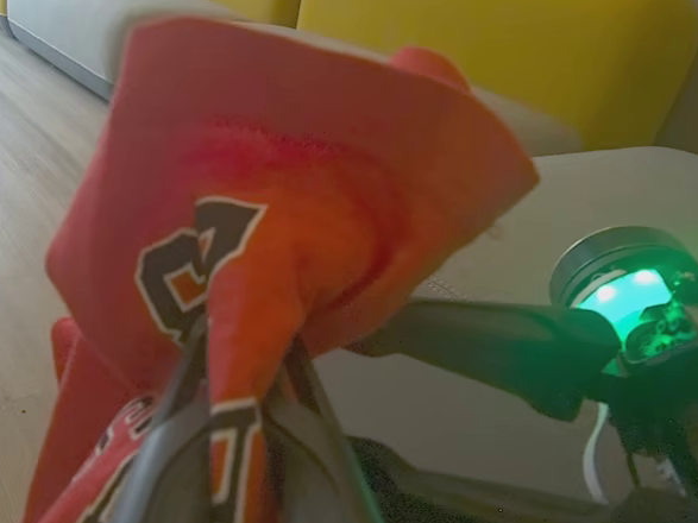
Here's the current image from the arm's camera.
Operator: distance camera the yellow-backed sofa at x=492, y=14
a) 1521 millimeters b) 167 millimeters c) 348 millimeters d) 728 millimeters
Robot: a
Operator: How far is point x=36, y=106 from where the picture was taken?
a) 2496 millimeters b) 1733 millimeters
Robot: b
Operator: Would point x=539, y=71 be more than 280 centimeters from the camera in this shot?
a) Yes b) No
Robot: b
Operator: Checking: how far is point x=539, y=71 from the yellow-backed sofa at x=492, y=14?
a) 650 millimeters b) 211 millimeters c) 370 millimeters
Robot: b
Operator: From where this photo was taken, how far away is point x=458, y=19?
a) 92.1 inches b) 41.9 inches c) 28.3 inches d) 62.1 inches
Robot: d
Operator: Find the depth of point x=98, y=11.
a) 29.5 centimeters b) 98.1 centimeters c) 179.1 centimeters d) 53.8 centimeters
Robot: c
